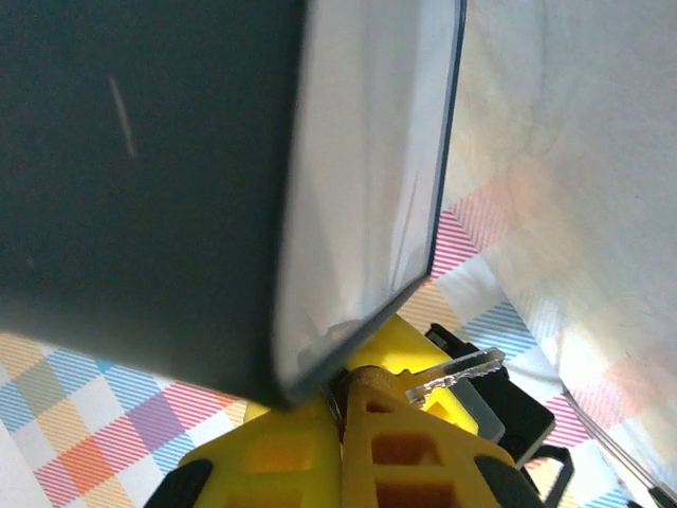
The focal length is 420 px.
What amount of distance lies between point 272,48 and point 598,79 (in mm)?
129

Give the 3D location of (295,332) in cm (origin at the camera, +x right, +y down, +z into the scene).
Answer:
(-0.7, 1.4, 7.3)

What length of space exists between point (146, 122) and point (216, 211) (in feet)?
0.067

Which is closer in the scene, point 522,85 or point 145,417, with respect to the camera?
point 522,85

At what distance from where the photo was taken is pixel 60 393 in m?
0.809

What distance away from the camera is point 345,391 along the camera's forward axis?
0.287ft

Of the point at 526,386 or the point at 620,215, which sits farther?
the point at 526,386

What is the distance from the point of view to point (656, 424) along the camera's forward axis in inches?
12.27

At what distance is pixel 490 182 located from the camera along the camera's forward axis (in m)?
0.333

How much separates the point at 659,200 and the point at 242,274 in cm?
15.8

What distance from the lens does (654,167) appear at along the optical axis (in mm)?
142

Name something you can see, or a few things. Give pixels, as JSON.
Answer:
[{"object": "key", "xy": [457, 367]}]

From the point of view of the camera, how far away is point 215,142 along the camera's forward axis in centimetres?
6.9

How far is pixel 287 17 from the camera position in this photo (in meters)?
0.064

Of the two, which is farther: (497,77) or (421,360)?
(497,77)

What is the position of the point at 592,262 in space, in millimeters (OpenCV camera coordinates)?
(151, 4, 240)

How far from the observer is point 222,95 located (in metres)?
0.068

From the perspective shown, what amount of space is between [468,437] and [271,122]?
0.060 metres
